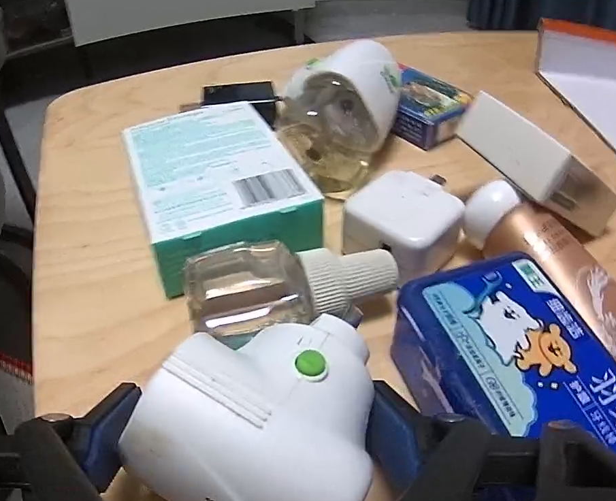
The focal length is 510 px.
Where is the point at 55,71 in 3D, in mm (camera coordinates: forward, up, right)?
(1358, 565, -759)

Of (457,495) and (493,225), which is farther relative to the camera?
(493,225)

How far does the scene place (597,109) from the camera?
1.129ft

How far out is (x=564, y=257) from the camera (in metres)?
0.177

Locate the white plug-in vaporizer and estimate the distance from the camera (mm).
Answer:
(240, 465), 102 mm

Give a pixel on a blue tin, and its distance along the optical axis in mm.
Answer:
(527, 363), 137 mm

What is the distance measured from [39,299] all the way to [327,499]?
15.4cm

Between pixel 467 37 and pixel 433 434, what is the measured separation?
441mm

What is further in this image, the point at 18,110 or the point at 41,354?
the point at 18,110

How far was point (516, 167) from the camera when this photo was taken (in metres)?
0.195

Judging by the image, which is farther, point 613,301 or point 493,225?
point 493,225

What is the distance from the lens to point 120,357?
175 mm

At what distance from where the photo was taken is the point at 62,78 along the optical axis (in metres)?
1.320

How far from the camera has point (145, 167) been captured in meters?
0.214

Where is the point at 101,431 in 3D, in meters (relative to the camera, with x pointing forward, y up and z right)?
(0.103, -0.041, -0.046)

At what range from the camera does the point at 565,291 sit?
171 millimetres

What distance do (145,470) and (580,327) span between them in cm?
13.6

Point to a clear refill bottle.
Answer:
(247, 288)

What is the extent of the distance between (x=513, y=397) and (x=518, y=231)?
8.0 cm

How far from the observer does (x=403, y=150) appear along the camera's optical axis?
284 mm
